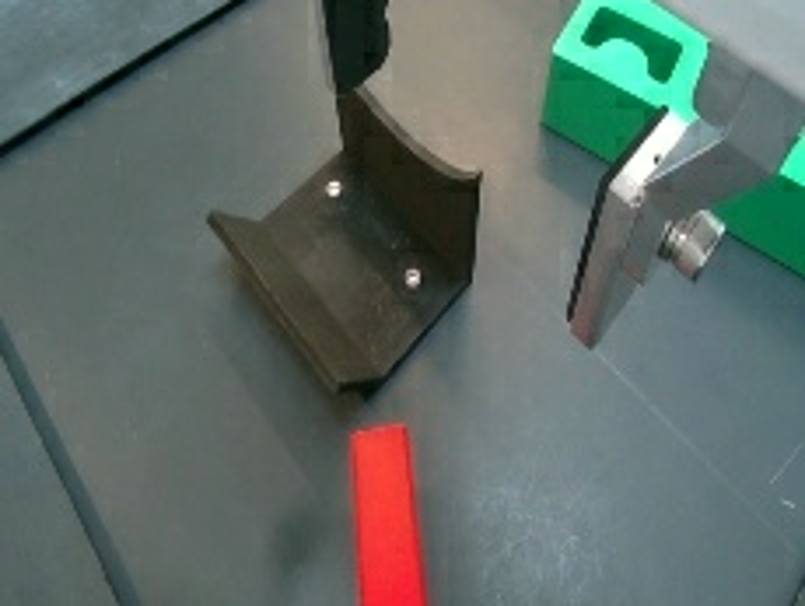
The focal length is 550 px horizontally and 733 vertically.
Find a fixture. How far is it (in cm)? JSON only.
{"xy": [358, 253], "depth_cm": 34.4}
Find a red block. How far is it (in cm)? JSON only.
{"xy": [397, 576], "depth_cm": 20.9}
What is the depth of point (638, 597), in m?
0.27
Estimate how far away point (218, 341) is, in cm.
32.5
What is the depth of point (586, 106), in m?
0.37
